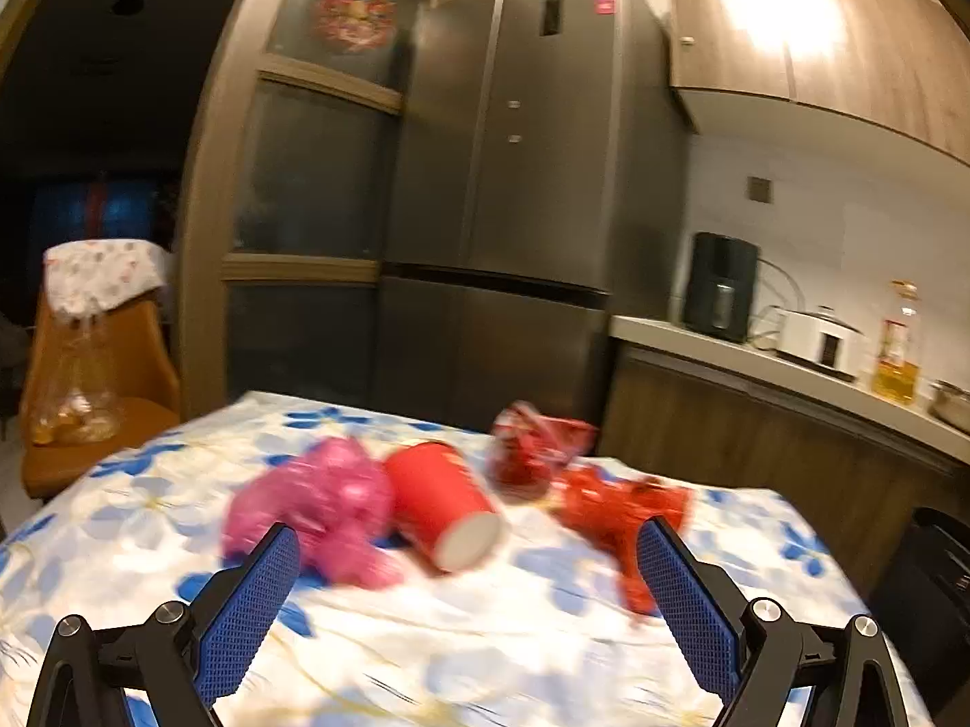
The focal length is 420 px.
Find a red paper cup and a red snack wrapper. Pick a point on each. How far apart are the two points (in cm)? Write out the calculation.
Red paper cup: pixel (443, 512), depth ≈ 24.9 cm
Red snack wrapper: pixel (532, 447), depth ≈ 34.2 cm
Offset across the image ≈ 7.5 cm
Depth offset = 34.2 − 24.9 = 9.3 cm
Total distance = √(offset across the image² + depth offset²) = √(7.5² + 9.3²) = 11.9 cm
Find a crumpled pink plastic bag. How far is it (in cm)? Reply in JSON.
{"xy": [320, 505], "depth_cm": 22.2}
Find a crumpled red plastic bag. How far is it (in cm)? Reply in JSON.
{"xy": [618, 516], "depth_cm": 28.8}
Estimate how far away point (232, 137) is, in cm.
75.8
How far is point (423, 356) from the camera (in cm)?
114.8
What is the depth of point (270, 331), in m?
1.07
